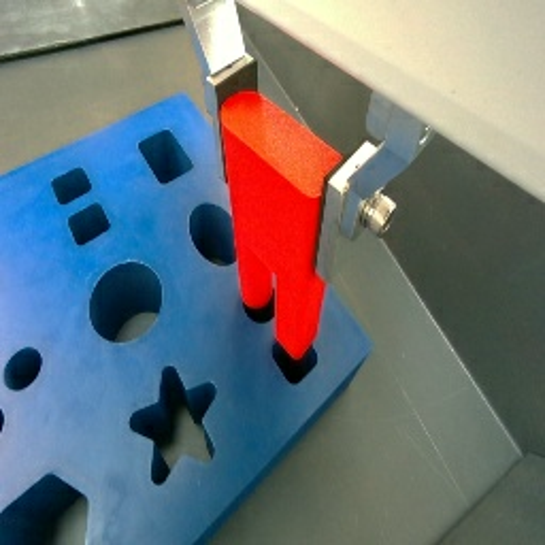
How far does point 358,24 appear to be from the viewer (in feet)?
0.26

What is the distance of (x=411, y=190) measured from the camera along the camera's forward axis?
0.28 meters

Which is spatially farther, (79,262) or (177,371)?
(79,262)

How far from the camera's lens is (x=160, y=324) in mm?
198

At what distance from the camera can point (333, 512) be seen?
20.8 centimetres

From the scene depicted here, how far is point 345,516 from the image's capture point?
20.7cm

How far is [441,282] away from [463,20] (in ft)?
0.76

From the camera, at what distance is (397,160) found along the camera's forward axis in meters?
0.09

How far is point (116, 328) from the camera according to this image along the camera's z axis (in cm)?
23.8

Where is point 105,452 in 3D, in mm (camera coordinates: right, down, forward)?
(-81, 68, 166)

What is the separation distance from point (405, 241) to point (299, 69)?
0.19 meters

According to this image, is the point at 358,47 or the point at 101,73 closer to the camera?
the point at 358,47

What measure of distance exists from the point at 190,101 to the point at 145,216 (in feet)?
0.34

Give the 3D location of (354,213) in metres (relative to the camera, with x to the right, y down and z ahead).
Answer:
(0.029, -0.014, 0.108)

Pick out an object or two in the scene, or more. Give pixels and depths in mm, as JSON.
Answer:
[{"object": "star", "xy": [177, 409], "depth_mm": 225}]

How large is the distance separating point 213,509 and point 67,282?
0.14 meters

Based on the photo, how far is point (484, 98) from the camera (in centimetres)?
6.4
